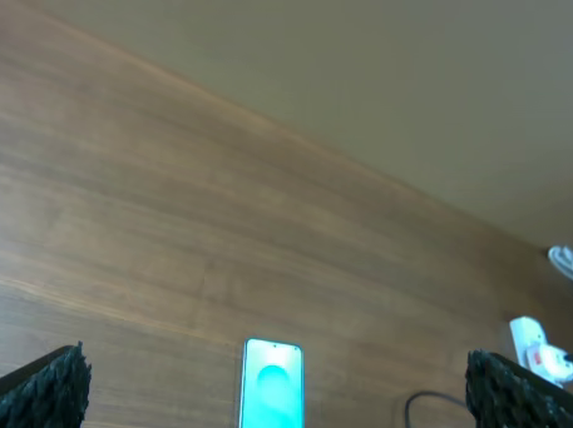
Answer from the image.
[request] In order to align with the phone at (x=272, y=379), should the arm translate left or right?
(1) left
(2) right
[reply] 1
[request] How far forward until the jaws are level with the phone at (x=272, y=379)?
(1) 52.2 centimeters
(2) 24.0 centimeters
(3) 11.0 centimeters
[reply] 2
